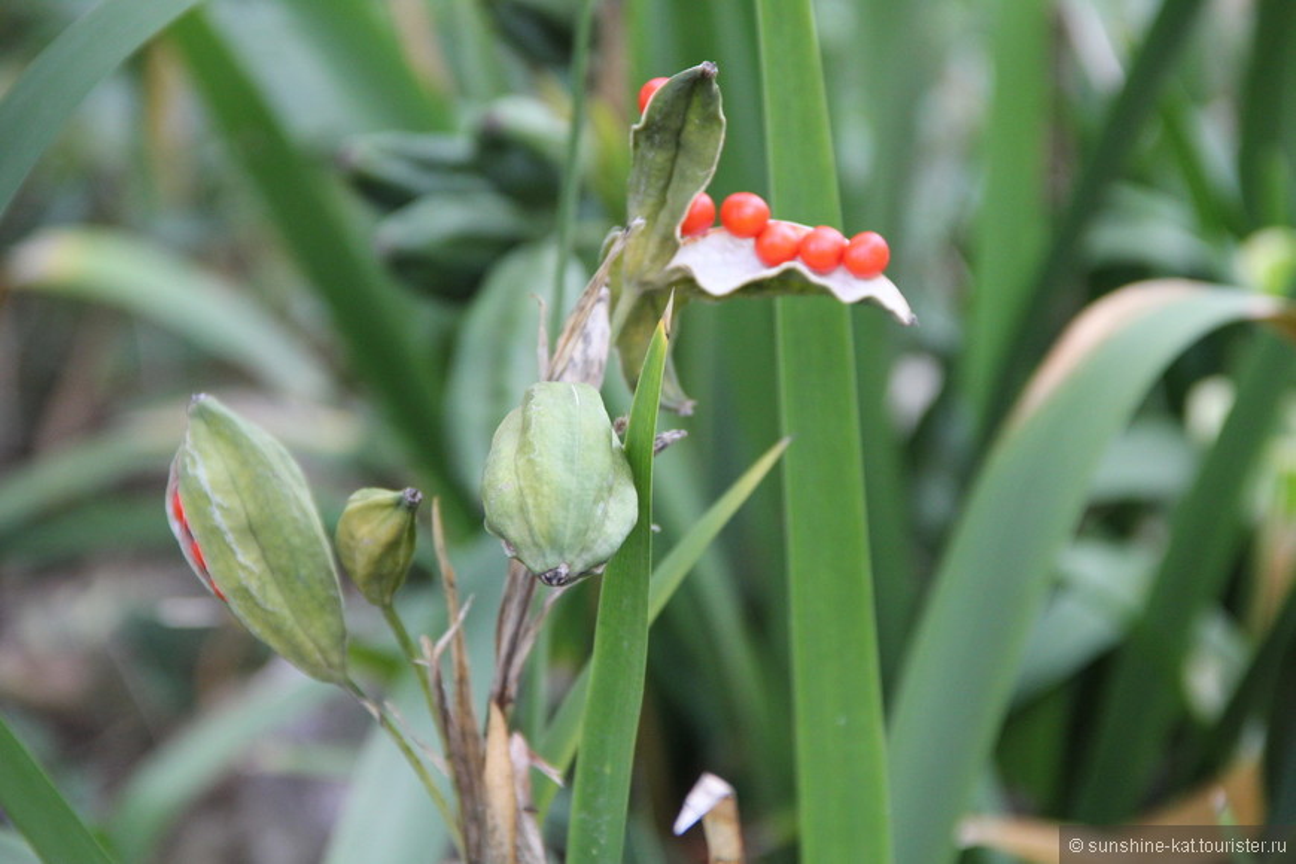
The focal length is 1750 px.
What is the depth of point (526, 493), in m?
0.270
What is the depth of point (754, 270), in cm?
29.4
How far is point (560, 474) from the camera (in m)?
0.269
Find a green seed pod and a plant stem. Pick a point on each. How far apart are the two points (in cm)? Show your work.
Green seed pod: pixel (256, 538), depth ~ 29.8 cm
Plant stem: pixel (416, 666), depth ~ 32.4 cm
Offset across the image ~ 3.5 cm
Depth offset = 32.4 - 29.8 = 2.6 cm
Straight-line distance = sqrt(offset across the image**2 + depth offset**2) = sqrt(3.5**2 + 2.6**2) = 4.4 cm
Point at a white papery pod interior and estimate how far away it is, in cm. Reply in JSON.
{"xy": [748, 270], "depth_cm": 29.4}
